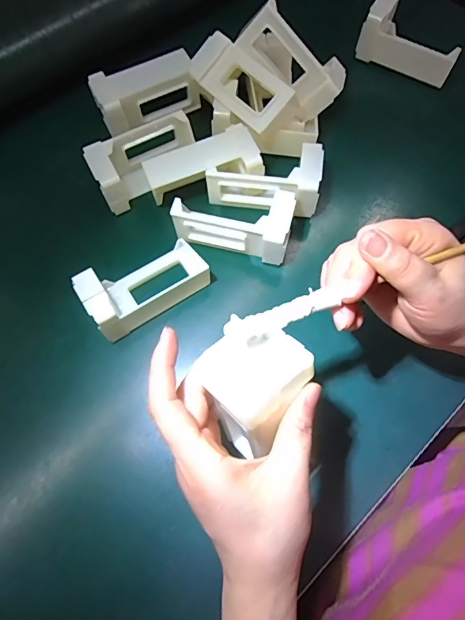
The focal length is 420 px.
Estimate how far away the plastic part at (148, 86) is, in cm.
45.2
